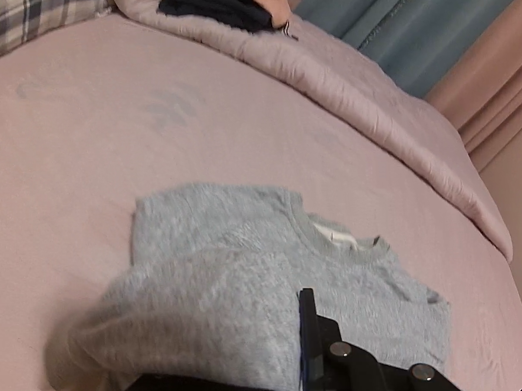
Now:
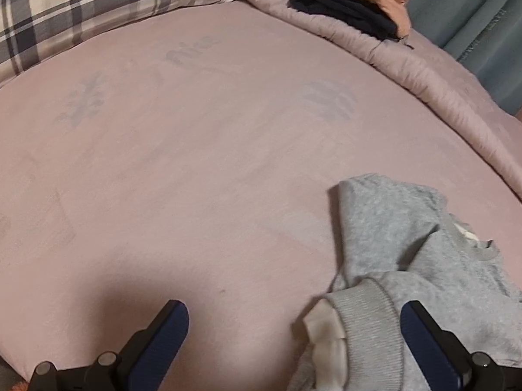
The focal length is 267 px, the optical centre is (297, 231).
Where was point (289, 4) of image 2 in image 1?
[158, 10]
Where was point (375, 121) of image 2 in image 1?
[223, 120]
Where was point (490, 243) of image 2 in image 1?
[377, 239]
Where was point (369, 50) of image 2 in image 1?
[238, 46]
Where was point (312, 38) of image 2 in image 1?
[179, 42]
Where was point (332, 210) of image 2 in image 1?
[130, 236]
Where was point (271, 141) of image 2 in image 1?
[79, 167]
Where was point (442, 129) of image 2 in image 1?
[323, 119]
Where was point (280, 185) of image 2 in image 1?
[77, 217]
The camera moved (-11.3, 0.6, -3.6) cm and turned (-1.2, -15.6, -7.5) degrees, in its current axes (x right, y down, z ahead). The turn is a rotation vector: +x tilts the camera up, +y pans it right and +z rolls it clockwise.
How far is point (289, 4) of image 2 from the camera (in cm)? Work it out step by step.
Same point in image 1: (158, 10)
Lens distortion: too large to triangulate
Depth by eye ≈ 46.8 cm
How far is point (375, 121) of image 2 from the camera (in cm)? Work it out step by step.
Same point in image 1: (223, 120)
Lens distortion: too large to triangulate
Depth by eye ≈ 39.4 cm
